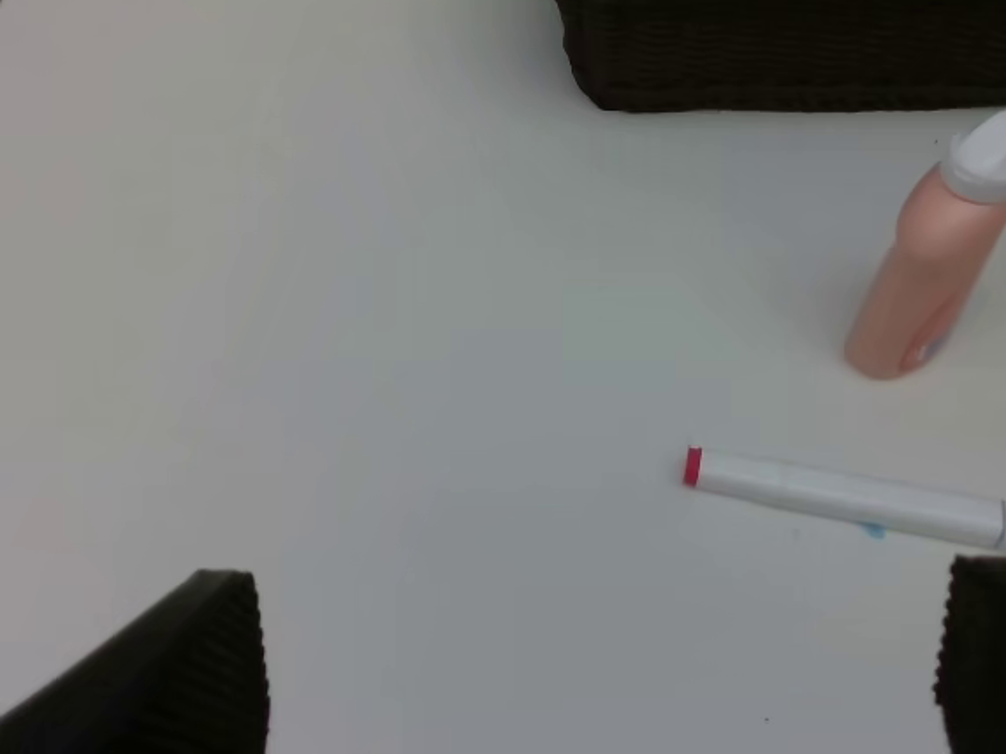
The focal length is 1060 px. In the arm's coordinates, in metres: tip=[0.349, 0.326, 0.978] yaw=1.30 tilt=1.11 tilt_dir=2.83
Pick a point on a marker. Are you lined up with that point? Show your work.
Marker: at (889, 507)
Spot straight below the gripper: below the picture
Offset right in the picture ≈ 0.138 m
Offset up in the picture ≈ 0.156 m
Picture right, in the arm's axes = (cos(yaw), sin(yaw)) = (cos(1.30), sin(1.30)) = (0.267, 0.964)
Picture up, in the arm's axes = (-sin(yaw), cos(yaw)) = (-0.964, 0.267)
Move = offset right × picture right + offset up × picture up = 0.138 × (0.267, 0.964) + 0.156 × (-0.964, 0.267) = (-0.114, 0.175) m
New position = tip + move = (0.349, 0.326) + (-0.114, 0.175) = (0.235, 0.501) m
Length of the move = √((-0.114)² + 0.175²) = 0.209 m
Lined up (within 0.02 m)? 0.209 ≥ 0.02, so no
